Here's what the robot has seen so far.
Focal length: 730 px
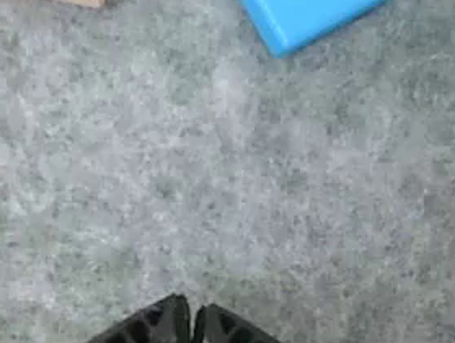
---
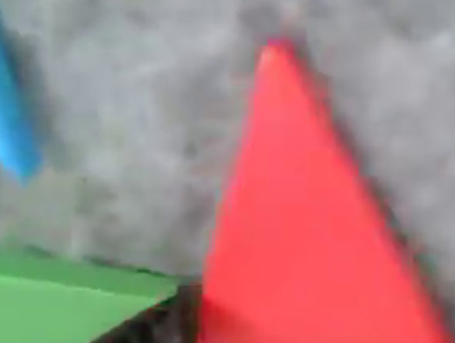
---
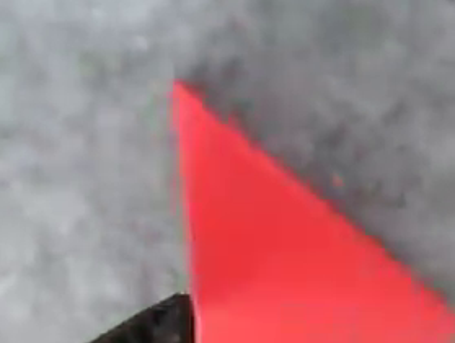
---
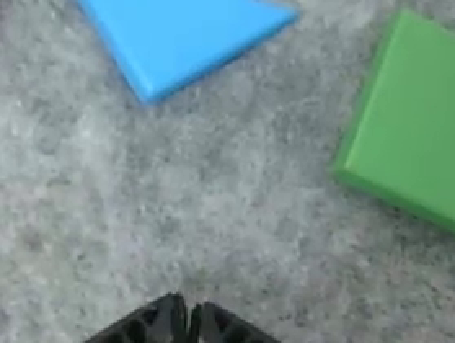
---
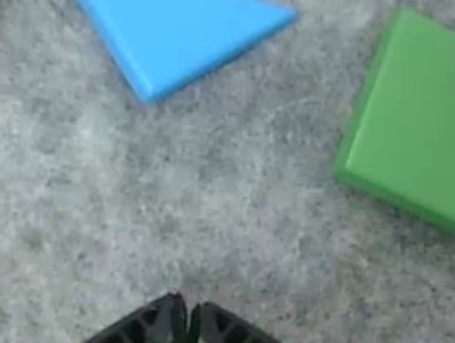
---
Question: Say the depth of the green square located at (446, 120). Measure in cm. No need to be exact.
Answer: 14

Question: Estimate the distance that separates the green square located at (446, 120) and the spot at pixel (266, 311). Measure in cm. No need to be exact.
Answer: 5

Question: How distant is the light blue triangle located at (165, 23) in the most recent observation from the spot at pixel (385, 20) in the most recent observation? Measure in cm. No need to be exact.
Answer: 5

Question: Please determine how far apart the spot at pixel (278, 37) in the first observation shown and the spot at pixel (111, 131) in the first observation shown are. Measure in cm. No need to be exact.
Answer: 4

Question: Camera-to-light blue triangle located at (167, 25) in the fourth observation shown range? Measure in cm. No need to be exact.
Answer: 14

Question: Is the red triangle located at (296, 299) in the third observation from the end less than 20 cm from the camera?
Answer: Yes.

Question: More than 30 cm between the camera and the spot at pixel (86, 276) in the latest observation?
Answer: No.

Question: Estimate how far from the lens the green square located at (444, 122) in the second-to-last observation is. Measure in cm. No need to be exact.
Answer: 14

